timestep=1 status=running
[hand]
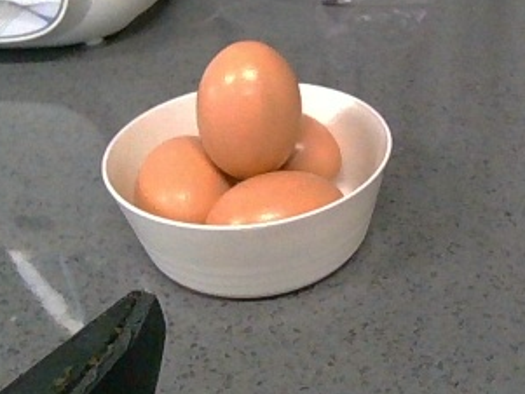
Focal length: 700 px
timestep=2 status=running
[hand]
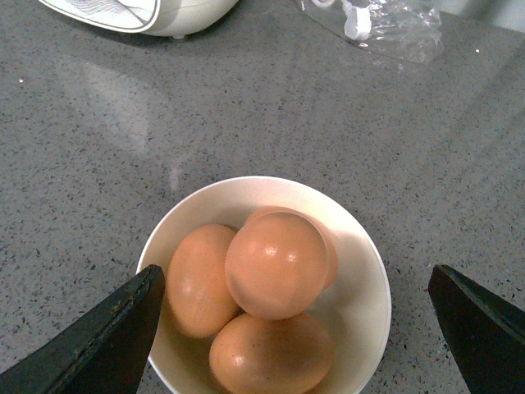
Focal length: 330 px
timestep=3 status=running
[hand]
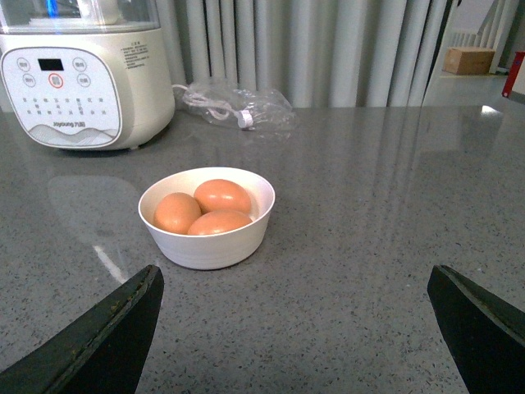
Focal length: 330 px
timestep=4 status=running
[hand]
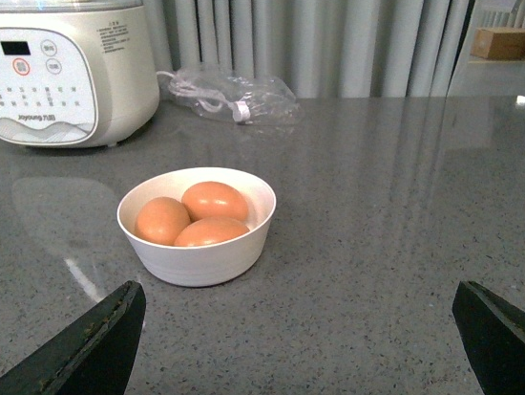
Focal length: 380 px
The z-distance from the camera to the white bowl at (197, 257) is 0.246 metres.
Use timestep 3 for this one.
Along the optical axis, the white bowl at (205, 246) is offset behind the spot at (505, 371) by 0.176 metres.
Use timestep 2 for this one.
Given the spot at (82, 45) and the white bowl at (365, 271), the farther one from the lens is the spot at (82, 45).
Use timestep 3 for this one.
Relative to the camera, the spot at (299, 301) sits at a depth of 0.247 metres.
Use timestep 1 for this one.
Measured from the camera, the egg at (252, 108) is 0.273 metres away.
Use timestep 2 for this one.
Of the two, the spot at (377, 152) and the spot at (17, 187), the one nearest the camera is the spot at (17, 187).
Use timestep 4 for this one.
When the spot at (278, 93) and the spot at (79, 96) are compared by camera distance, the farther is the spot at (278, 93).
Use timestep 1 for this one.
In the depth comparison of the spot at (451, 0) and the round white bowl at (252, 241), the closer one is the round white bowl at (252, 241).
